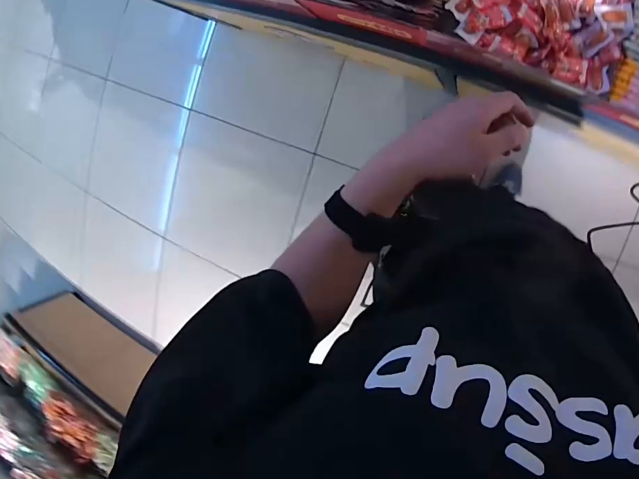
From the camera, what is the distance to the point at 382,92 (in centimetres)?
144.8

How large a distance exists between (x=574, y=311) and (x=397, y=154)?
201 millimetres

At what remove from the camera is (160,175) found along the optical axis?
70.84 inches

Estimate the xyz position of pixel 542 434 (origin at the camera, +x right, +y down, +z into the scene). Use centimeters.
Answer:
(12.0, 11.7, 20.1)

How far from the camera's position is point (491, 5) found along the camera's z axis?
56.7 cm

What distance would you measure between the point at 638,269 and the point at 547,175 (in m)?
0.56

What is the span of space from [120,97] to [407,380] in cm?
199.8

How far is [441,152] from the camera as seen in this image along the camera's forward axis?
0.34 meters

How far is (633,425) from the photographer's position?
198 millimetres

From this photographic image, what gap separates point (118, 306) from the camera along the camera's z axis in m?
2.05

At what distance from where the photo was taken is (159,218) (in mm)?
1855

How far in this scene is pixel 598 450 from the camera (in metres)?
0.19

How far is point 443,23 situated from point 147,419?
676mm

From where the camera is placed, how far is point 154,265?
190.4 centimetres

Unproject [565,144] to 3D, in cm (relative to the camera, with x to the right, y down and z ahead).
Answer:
(83.0, -30.5, 124.4)

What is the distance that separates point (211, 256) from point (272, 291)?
1.51 metres

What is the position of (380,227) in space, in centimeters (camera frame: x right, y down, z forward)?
(5.3, -1.0, 37.3)
